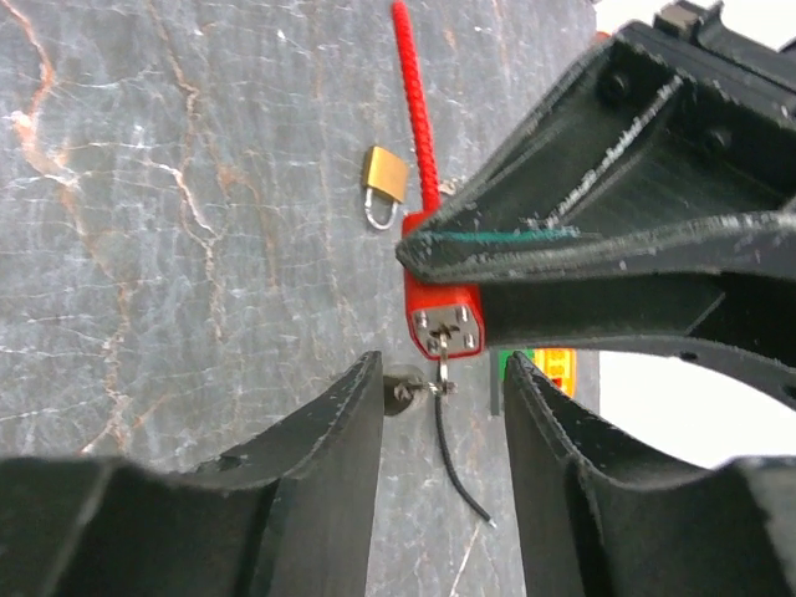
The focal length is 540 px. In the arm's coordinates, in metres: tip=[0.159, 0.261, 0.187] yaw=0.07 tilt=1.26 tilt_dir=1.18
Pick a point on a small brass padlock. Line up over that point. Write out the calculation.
Small brass padlock: pixel (384, 177)
Spot straight below the gripper: (139, 365)
Offset right in the picture ~ 0.153 m
Offset up in the picture ~ 0.136 m
Picture right, in the arm's axes = (cos(yaw), sin(yaw)) = (cos(0.07), sin(0.07)) = (0.998, 0.070)
Picture up, in the arm's axes = (-sin(yaw), cos(yaw)) = (-0.070, 0.998)
Move = offset right * picture right + offset up * picture up = 0.153 * (0.998, 0.070) + 0.136 * (-0.070, 0.998) = (0.143, 0.146) m
New position = tip + move = (0.159, 0.261) + (0.143, 0.146) = (0.302, 0.407) m
Distance to move = sqrt(0.143**2 + 0.146**2) = 0.204 m
Already lined up (within 0.02 m)? 0.204 >= 0.02, so no
